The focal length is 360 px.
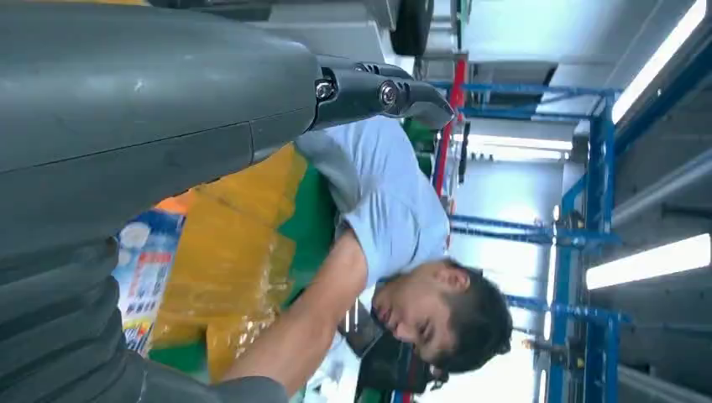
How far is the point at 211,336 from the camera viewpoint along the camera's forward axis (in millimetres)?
450

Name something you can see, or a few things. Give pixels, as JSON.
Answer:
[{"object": "yellow sheet", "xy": [243, 243]}]

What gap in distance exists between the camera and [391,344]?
1.609 meters
